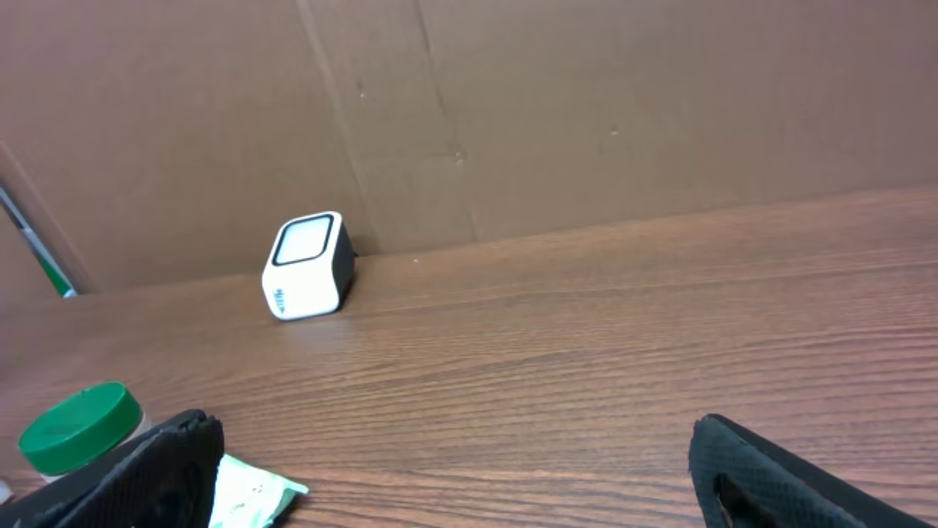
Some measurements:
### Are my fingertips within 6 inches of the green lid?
No

